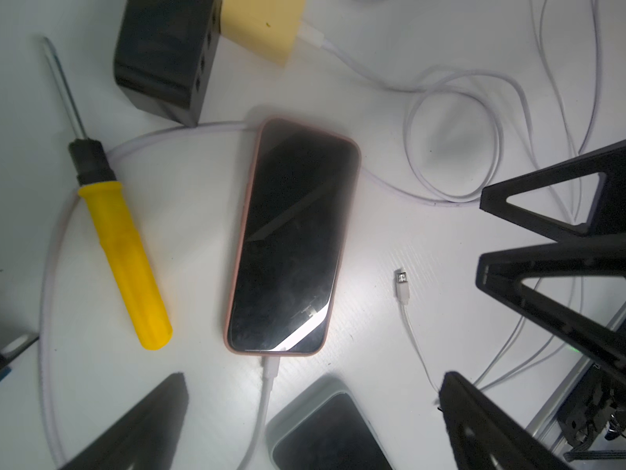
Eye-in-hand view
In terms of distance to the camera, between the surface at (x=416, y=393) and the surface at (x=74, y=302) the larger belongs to the surface at (x=416, y=393).
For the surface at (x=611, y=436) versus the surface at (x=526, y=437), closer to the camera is the surface at (x=526, y=437).
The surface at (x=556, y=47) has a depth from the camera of 10.2 inches.
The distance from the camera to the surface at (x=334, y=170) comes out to 7.1 inches.
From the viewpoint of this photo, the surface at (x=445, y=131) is 8.7 inches away.
